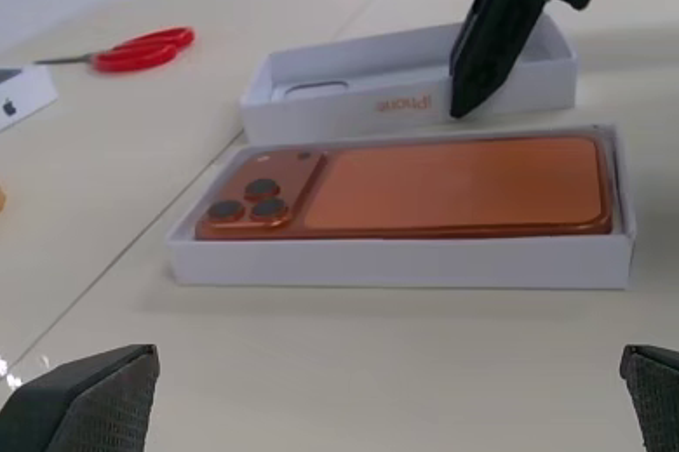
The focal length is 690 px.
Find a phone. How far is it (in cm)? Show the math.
Pixel: (542, 183)
Endpoints: (215, 199), (610, 183)
Span in pixels = sqrt((610 - 215)^2 + (199 - 183)^2) = 395 px
Real span: about 15.4 cm
Distance = focal length * real span / span in pixels = 690 * 15.4 / 395 = 26.9 cm
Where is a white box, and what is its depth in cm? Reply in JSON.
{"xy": [573, 261], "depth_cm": 22.8}
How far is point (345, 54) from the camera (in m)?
0.436
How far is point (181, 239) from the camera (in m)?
0.283
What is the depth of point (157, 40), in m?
0.600
